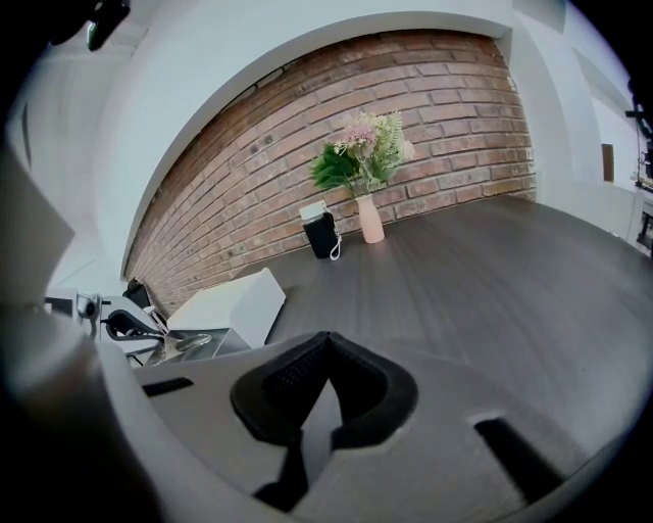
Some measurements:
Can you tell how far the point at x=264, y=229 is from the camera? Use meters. About 0.632 meters.
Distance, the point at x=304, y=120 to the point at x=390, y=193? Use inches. About 15.4 inches apart.
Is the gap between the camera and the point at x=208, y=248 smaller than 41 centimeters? no
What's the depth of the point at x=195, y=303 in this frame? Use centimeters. It's 27.9 centimeters away.
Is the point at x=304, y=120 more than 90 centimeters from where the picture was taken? no
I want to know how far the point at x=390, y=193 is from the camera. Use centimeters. About 48.4 centimeters.
